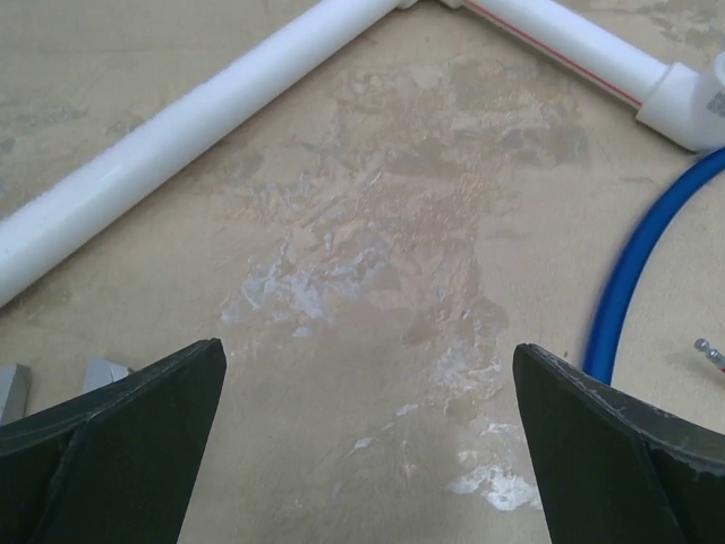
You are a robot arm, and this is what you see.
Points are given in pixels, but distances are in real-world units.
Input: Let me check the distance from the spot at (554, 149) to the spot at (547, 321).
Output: Approximately 10.2 cm.
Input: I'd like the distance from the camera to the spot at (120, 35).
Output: It's 28.6 cm away.
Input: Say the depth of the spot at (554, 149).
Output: It's 26.0 cm away.
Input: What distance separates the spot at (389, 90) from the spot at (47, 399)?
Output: Around 22.0 cm.
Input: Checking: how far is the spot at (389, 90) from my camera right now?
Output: Estimated at 27.4 cm.
